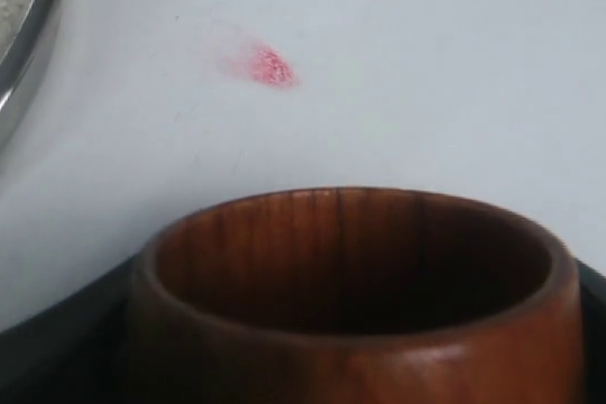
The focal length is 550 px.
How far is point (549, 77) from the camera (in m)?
0.170
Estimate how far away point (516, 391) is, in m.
0.071
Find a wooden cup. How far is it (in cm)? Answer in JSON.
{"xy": [357, 379], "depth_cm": 6.3}
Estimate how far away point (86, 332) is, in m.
0.080
